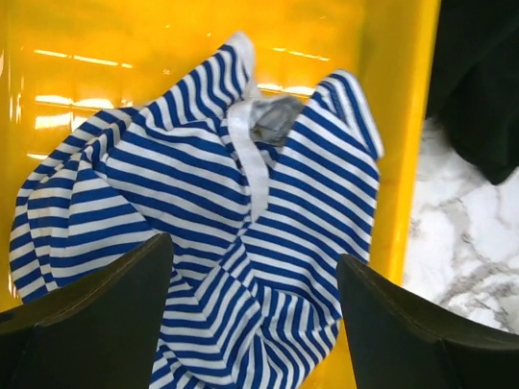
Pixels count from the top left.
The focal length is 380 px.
**Question:** how much do we shift the wrist sideways to center the fingers on the yellow tray at (63, 88)
Reply in plain English.
**Answer:** Approximately 0.111 m to the left.

**Question:** Is the yellow tray at (63, 88) still farther away than 0.2 m along the line the tool tip is pointing? Yes or no?
**Answer:** no

